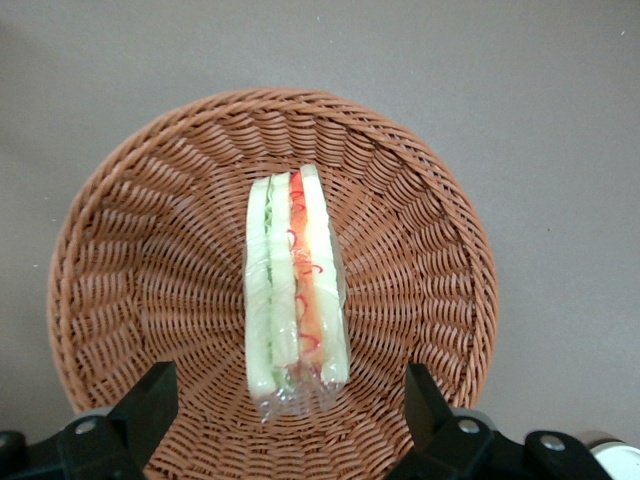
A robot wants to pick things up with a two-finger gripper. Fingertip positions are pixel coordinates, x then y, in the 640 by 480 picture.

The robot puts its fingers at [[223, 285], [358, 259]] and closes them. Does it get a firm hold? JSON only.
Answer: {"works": true}

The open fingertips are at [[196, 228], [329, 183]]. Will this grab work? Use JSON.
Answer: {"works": false, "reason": "off_balance"}

